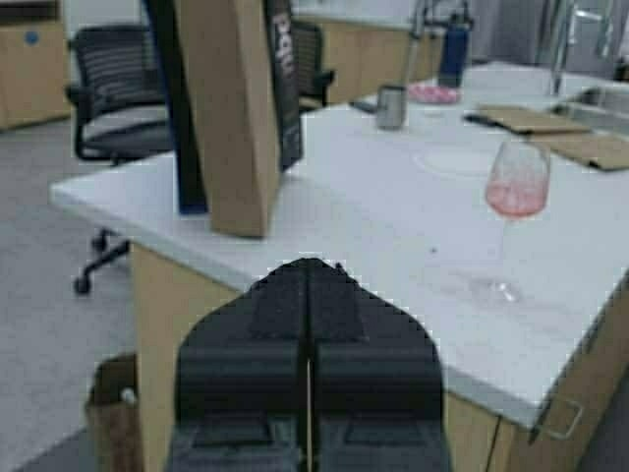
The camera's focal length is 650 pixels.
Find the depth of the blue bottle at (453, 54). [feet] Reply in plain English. 7.1 feet, roughly.
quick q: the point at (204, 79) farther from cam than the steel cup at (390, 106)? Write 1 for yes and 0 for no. 0
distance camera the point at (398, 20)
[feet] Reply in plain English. I'd say 15.2 feet.
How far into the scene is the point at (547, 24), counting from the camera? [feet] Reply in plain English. It's 12.0 feet away.
